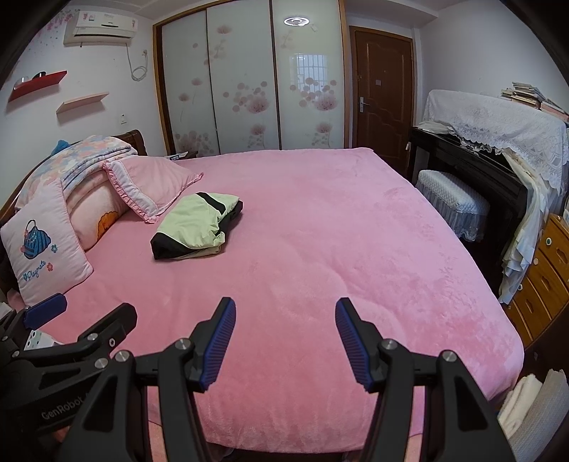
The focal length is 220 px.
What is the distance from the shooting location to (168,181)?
3.309 ft

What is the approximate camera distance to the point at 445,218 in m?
1.189

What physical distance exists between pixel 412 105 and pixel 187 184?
3.001 m

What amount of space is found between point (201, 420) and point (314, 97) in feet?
8.008

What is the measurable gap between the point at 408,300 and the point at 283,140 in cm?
216.1

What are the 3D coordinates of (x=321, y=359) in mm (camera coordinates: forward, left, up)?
(347, -65, -207)

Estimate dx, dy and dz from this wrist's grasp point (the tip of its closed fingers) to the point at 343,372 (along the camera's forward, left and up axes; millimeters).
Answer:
(193, -100, -187)

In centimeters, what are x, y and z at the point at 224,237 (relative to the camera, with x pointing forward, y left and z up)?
(60.4, 17.1, 2.0)

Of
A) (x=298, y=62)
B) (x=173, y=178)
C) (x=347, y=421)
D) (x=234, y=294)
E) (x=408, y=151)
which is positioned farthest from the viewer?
(x=408, y=151)

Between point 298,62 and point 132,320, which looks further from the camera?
point 298,62

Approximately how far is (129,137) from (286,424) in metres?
2.221

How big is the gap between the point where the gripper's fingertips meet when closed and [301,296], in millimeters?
350

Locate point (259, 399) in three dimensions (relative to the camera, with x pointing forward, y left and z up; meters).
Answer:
(0.293, 0.043, -0.259)

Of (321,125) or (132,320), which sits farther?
(321,125)

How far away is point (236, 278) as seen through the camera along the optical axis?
1.714ft

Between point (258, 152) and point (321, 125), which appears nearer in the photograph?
point (258, 152)

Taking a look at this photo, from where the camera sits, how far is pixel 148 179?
0.885m

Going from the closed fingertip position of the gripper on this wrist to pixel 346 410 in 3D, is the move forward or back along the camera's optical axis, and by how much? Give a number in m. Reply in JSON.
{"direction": "forward", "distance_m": 0.137}

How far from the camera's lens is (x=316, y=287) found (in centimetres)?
48.6

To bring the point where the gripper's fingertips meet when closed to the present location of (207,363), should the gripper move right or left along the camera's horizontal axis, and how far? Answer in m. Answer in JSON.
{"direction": "left", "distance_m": 0.032}

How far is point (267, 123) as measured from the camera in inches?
80.86

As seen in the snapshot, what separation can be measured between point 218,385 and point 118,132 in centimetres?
217.5

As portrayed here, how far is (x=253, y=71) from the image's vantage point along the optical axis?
5.547 feet

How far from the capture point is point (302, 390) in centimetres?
30.4

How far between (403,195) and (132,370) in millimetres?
980

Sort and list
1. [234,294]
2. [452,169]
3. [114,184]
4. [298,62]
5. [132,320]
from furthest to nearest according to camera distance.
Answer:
[298,62] → [452,169] → [114,184] → [234,294] → [132,320]

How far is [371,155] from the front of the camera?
4.487ft
